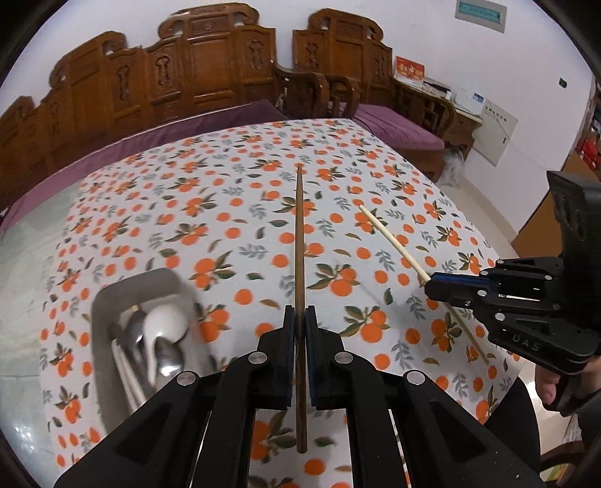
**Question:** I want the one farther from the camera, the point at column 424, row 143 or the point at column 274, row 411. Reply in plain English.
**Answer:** Checking the point at column 424, row 143 against the point at column 274, row 411, the farther from the camera turns out to be the point at column 424, row 143.

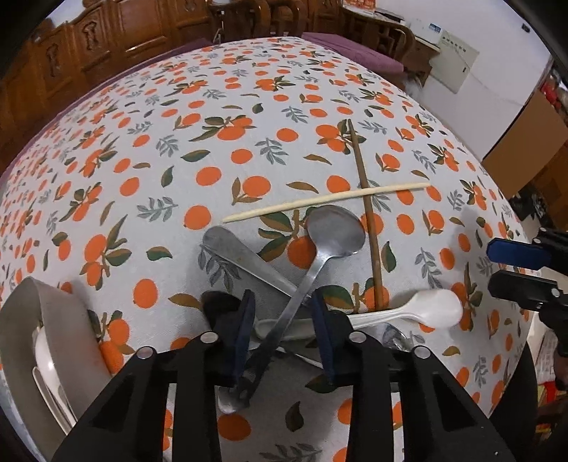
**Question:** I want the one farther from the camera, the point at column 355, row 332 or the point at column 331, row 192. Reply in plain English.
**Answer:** Checking the point at column 355, row 332 against the point at column 331, row 192, the farther from the camera turns out to be the point at column 331, row 192.

